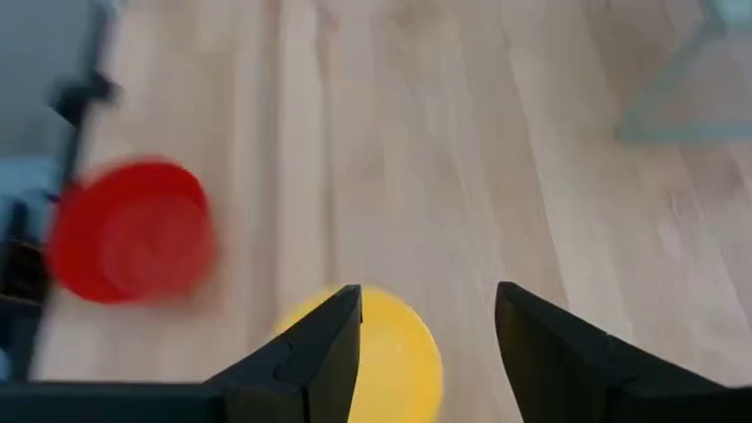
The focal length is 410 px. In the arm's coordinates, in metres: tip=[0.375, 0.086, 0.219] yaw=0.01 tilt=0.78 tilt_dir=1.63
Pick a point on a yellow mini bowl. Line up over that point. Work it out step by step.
Yellow mini bowl: at (374, 364)
Spot straight below the gripper: (411, 368)
Offset right in the picture ≈ -0.028 m
Offset up in the picture ≈ 0.004 m
Picture right, in the arm's axes = (cos(yaw), sin(yaw)) = (cos(0.01), sin(0.01)) = (1.000, 0.010)
Picture up, in the arm's axes = (-sin(yaw), cos(yaw)) = (-0.010, 1.000)
Move = offset right · picture right + offset up · picture up = -0.028 · (1.000, 0.010) + 0.004 · (-0.010, 1.000) = (-0.028, 0.004) m
Target = tip + move = (0.375, 0.086) + (-0.028, 0.004) = (0.347, 0.090) m
Distance to move = √((-0.028)² + 0.004²) = 0.028 m
Lined up before the move (within 0.02 m)? 0.028 ≥ 0.02, so no
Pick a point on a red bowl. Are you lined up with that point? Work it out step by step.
Red bowl: at (130, 232)
Spot straight below the gripper: (411, 368)
Offset right in the picture ≈ -0.238 m
Offset up in the picture ≈ 0.108 m
Picture right, in the arm's axes = (cos(yaw), sin(yaw)) = (cos(0.01), sin(0.01)) = (1.000, 0.010)
Picture up, in the arm's axes = (-sin(yaw), cos(yaw)) = (-0.010, 1.000)
Move = offset right · picture right + offset up · picture up = -0.238 · (1.000, 0.010) + 0.108 · (-0.010, 1.000) = (-0.239, 0.106) m
Target = tip + move = (0.375, 0.086) + (-0.239, 0.106) = (0.136, 0.192) m
Distance to move = √((-0.239)² + 0.106²) = 0.261 m
Lined up (within 0.02 m)? 0.261 ≥ 0.02, so no
